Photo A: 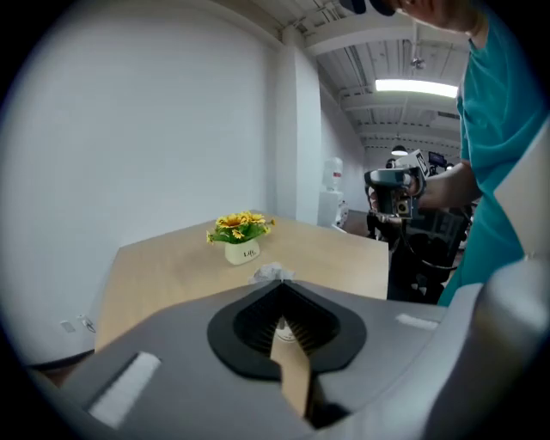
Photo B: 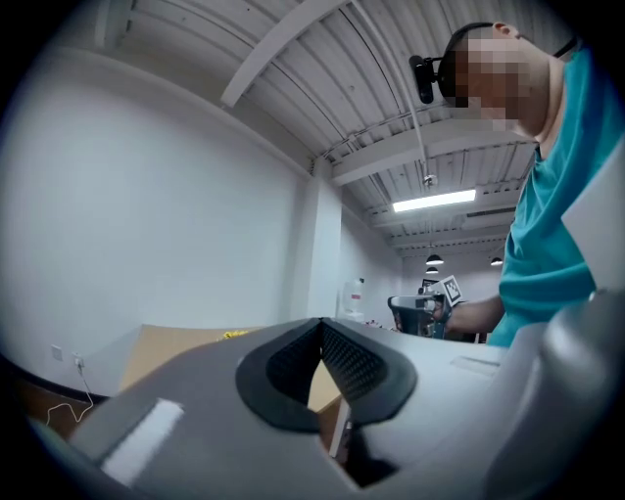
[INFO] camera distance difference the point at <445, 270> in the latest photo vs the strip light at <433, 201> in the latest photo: 291.4 centimetres
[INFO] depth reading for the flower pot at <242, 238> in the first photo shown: 41.2 centimetres
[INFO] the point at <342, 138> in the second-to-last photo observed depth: 253.2 centimetres
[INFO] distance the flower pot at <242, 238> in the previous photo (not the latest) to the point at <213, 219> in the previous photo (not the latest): 58.9 centimetres
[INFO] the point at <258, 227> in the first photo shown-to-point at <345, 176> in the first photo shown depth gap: 264.6 centimetres
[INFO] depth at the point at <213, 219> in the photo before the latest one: 88.8 centimetres
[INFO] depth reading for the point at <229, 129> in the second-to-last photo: 80.1 centimetres
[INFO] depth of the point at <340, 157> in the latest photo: 184.7 centimetres
